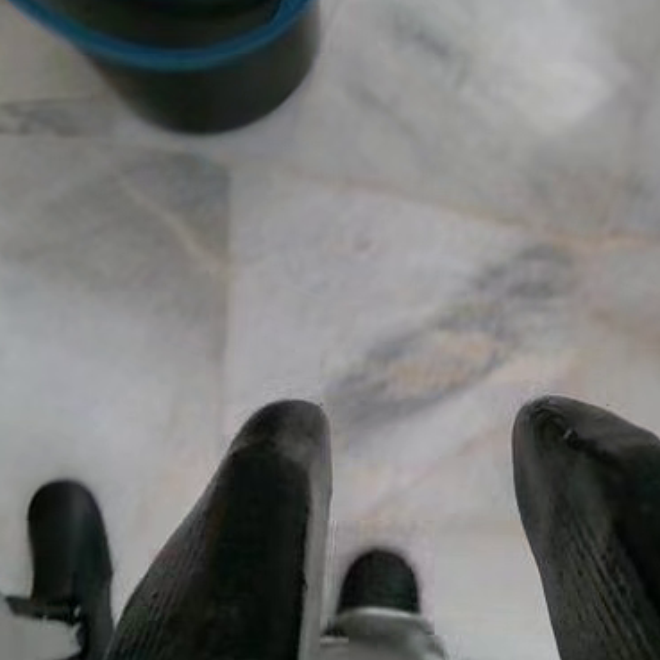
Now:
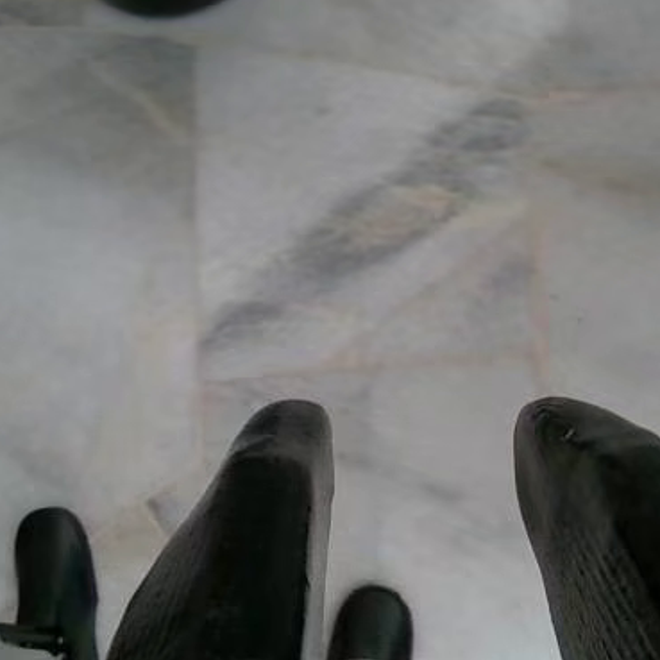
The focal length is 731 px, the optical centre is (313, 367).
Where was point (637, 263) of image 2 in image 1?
out of view
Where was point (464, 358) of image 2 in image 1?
[502, 523]
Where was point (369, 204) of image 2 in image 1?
[408, 351]
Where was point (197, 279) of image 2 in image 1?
[225, 421]
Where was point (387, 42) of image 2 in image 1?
[432, 175]
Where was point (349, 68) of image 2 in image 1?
[392, 202]
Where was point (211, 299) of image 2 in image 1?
hidden
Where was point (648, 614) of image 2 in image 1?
on the gripper
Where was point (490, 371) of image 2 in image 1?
hidden
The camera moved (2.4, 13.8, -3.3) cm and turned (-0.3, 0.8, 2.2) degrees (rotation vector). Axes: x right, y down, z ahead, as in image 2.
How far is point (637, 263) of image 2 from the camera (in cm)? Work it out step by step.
Same point in image 1: out of view, so can't triangulate
Estimated depth ≈ 69.1 cm
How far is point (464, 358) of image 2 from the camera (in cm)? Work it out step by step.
Same point in image 1: (502, 523)
Lens distortion: small
With the camera's turn undone = (502, 523) rotated by (0.3, -0.8, -2.2) degrees = (497, 511)
Shift in y = 511 − 358 = 153 px
Pixels from centre = 511 − 367 = 144 px
Depth = (focal length × move down − pixels from centre × move ahead) ÷ shift = (731 × 13.8 − 144 × (-3.3)) ÷ 153 = (10087.8 − (-475.2)) ÷ 153 = 10563 ÷ 153 = 69.0 cm
